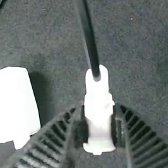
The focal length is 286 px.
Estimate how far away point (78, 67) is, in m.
0.205
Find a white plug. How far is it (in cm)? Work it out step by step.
Position in the image: (98, 94)
Edges: (85, 110), (112, 109)
Span in the image = sqrt((112 - 85)**2 + (110 - 109)**2) = 27 px
Real span ~ 1.2 cm
Distance = focal length * real span / span in the image = 286 * 1.2 / 27 = 12.7 cm
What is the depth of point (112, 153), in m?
0.186
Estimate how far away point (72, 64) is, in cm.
20.7
